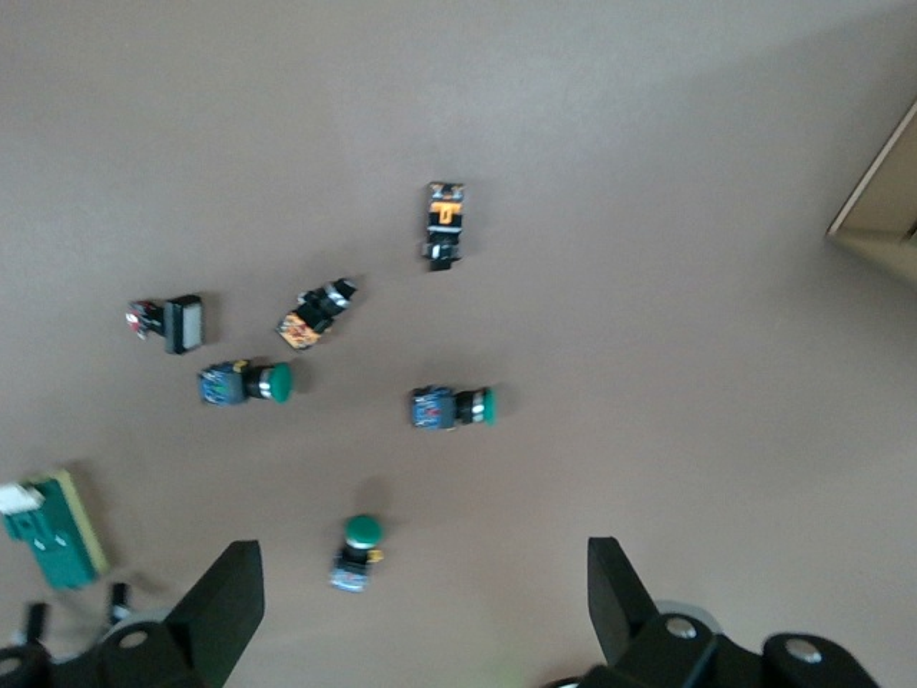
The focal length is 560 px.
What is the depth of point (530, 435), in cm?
57.0
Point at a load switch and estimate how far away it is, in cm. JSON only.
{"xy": [58, 526], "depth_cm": 54.4}
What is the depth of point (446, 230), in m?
0.473
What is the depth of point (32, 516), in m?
0.528
